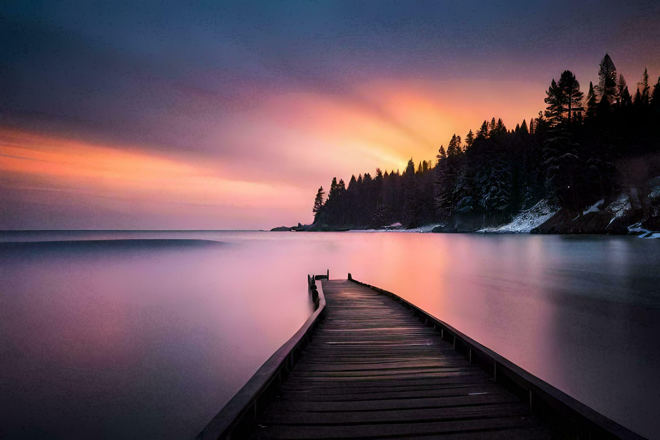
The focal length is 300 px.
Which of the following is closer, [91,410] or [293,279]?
[91,410]

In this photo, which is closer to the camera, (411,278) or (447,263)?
(411,278)

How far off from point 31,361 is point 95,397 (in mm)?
3778

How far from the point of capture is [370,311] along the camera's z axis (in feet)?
31.1

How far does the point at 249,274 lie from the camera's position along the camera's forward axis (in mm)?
24828

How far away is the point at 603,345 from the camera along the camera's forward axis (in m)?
8.27

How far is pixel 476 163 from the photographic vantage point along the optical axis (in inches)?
2766

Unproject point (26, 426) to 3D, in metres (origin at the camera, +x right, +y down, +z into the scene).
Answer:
(-5.63, 3.83, 5.59)

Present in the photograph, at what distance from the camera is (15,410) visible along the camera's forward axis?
20.2ft

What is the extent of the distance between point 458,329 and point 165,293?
621 inches

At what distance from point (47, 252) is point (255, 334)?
177ft

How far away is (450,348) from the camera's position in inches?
227

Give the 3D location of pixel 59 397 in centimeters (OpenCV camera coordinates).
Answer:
(-591, 386, 658)

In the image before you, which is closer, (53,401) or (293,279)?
(53,401)

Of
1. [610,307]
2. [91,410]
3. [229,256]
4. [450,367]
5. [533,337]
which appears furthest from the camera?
[229,256]

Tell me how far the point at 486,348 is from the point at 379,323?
369 centimetres

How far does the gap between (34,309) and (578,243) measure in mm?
50838

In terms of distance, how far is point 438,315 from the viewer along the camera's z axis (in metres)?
12.6

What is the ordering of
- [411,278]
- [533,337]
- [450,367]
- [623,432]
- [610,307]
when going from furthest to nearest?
[411,278], [610,307], [533,337], [450,367], [623,432]

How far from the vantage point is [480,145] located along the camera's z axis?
69125mm

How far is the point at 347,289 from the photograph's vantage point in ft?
45.2

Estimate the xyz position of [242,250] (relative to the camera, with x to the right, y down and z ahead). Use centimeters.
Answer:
(-1508, 521, 5203)

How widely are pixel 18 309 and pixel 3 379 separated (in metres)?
9.63
